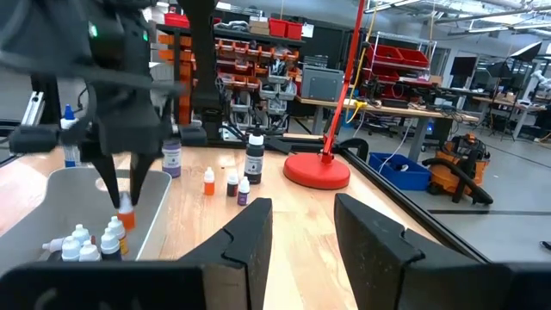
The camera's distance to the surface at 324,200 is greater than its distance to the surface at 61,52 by 12.6 inches.
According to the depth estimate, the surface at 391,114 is 99.5 inches from the camera.
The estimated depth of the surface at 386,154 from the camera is 124.0 inches.
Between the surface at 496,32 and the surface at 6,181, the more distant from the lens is the surface at 496,32.
